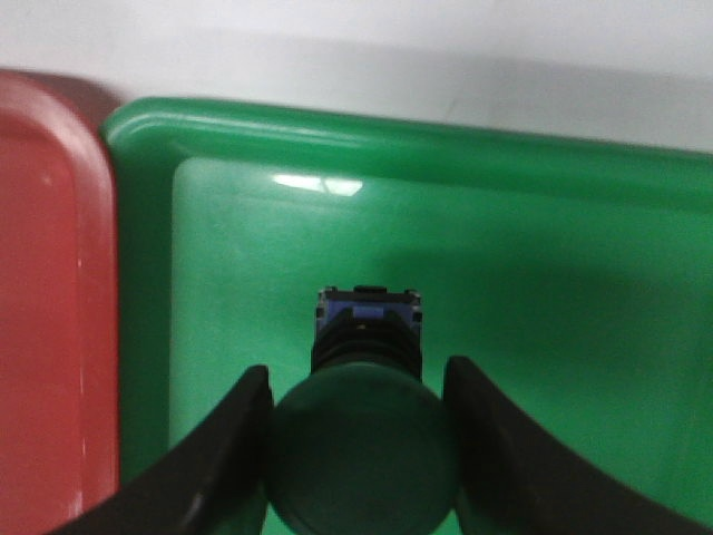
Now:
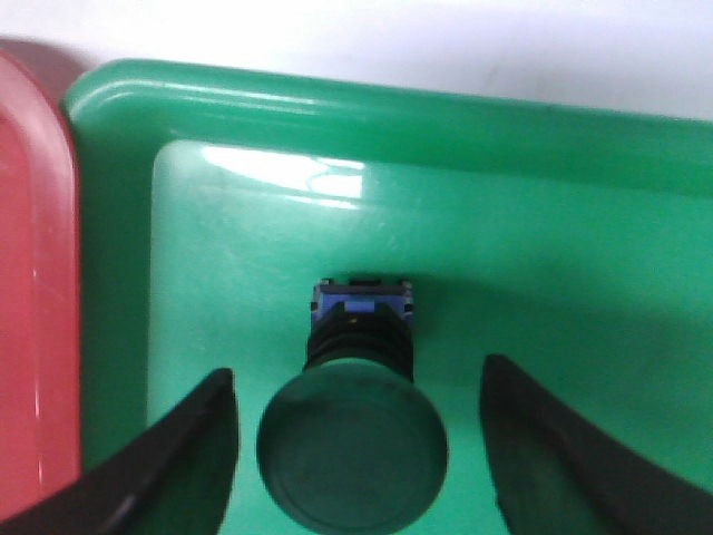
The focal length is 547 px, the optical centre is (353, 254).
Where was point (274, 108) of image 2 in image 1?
[275, 135]
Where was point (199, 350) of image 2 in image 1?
[214, 332]
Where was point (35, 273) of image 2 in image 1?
[80, 268]
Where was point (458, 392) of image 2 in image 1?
[432, 367]
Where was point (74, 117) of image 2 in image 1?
[111, 143]
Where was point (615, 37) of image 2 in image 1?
[559, 71]
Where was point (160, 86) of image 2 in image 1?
[182, 117]
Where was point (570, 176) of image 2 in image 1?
[522, 187]
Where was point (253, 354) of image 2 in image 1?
[259, 336]
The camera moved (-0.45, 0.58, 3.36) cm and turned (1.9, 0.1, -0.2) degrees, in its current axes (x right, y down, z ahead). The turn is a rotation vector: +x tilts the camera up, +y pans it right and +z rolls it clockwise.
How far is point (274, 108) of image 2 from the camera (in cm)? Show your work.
Same point in image 1: (275, 135)
Lens distortion: small
With the camera's turn undone = (275, 135) rotated by (-1.9, -0.1, 0.2) degrees = (275, 154)
Disparity in y = 154 - 108 = 46 px
Pixels from centre = 154 - 254 = -100 px
Depth = (focal length × move down - pixels from centre × move ahead) / disparity = (547 × 0.58 - (-100) × 3.36) / 46 = (317.26 - (-336)) / 46 = 653.26 / 46 = 14.2 cm
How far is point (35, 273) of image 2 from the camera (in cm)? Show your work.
Same point in image 1: (80, 268)
Lens distortion: small
With the camera's turn undone = (80, 268) rotated by (-1.9, -0.1, 0.2) degrees = (78, 285)
Disparity in x = 78 - 35 = 43 px
Pixels from centre = 78 - 353 = -275 px
Depth = (focal length × move right - pixels from centre × move ahead) / disparity = (547 × (-0.45) - (-275) × 3.36) / 43 = (-246.15 - (-924)) / 43 = 677.85 / 43 = 15.8 cm
